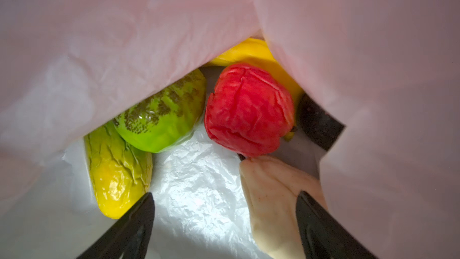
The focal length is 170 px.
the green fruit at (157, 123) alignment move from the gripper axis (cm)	4.2 to the left, then 2.7 up
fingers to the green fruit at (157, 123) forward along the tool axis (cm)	3.5
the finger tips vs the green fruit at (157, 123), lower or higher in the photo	lower
